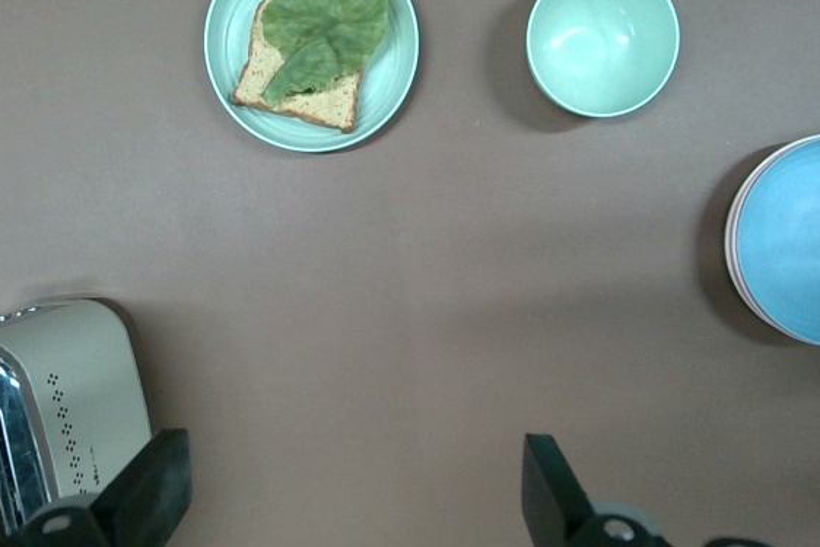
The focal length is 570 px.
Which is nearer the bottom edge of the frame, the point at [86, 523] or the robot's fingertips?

The point at [86, 523] is closer to the bottom edge than the robot's fingertips.

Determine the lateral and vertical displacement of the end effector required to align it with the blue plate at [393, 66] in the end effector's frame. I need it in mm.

The in-plane displacement from the gripper axis to the blue plate at [393, 66] amounts to 10 mm to the right and 204 mm up.

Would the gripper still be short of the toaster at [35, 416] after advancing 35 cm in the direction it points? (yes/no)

no

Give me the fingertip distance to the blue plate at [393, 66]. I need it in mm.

Measured from the fingertips, the blue plate at [393, 66] is 442 mm away.

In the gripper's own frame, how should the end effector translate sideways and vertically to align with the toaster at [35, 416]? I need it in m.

Aligning the claw with the toaster at [35, 416] in the gripper's frame takes 0.243 m to the left and 0.075 m down.

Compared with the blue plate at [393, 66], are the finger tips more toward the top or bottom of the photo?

The finger tips are nearer the bottom of the photo than the blue plate at [393, 66].

